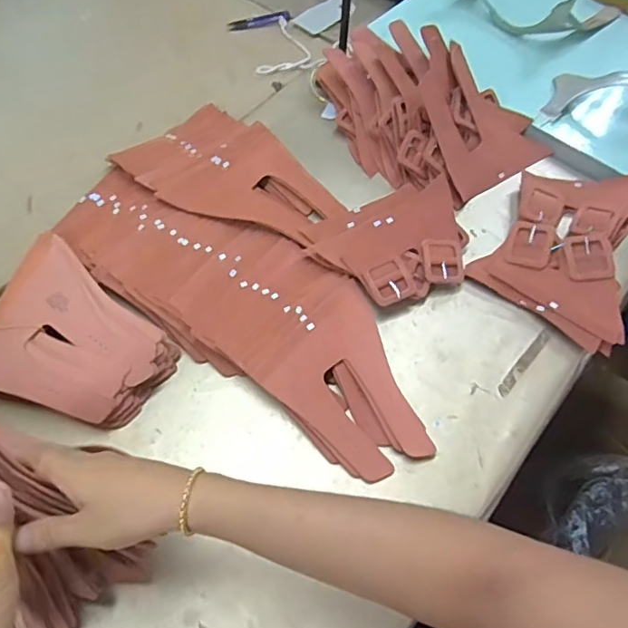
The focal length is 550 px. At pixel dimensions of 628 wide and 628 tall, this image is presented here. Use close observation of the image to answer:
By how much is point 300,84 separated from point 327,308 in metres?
0.376

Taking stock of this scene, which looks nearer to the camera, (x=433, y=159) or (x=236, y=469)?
(x=236, y=469)

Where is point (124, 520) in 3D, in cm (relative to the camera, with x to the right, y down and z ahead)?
(-12.6, 13.7, 37.5)

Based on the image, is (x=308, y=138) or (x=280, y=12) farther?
(x=280, y=12)

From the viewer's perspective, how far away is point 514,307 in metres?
0.604

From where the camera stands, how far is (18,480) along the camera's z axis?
0.390 m

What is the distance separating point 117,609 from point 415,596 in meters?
0.257

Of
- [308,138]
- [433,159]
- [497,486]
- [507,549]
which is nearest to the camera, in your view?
[507,549]

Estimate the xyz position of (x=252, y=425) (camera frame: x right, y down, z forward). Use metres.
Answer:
(-0.060, 0.108, 0.546)

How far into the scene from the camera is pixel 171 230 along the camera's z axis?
0.617 meters

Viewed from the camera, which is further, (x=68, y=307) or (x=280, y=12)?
(x=280, y=12)

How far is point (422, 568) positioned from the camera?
350mm

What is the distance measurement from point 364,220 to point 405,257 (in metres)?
0.069

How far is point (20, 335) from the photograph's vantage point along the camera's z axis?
544 mm

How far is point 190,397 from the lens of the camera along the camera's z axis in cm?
56.0

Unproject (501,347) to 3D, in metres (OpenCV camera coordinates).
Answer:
(0.198, 0.035, 0.587)

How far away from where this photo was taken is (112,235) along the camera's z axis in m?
0.620

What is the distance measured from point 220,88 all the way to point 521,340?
1.696 ft

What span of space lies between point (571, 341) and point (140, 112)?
614 mm

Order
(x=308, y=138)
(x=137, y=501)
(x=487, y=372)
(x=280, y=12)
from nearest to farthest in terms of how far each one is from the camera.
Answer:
1. (x=137, y=501)
2. (x=487, y=372)
3. (x=308, y=138)
4. (x=280, y=12)

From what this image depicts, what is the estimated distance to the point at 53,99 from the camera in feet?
2.494

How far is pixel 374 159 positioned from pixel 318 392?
32.3 centimetres

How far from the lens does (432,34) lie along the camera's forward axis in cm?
64.8
